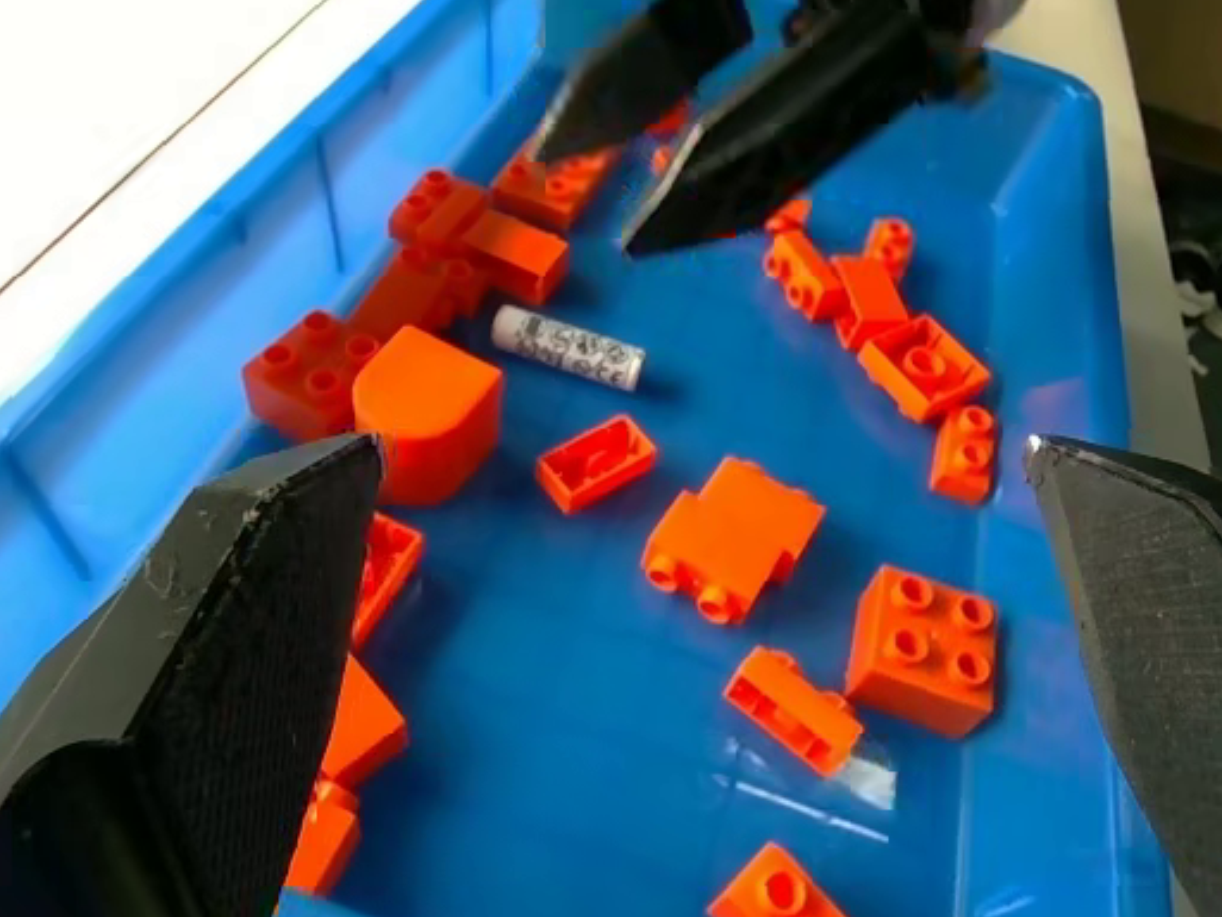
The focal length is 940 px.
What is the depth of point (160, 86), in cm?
33.7
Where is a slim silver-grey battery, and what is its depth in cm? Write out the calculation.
Pixel: (522, 332)
Opposite edges: (494, 324), (639, 372)
Apparent size = sqrt((639 - 494)^2 + (372 - 324)^2) = 153 px
Real size: about 4.3 cm
Depth = focal length * real size / apparent size = 940 * 4.3 / 153 = 26.4 cm
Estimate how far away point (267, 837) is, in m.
0.070
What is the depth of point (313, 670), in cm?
7.9
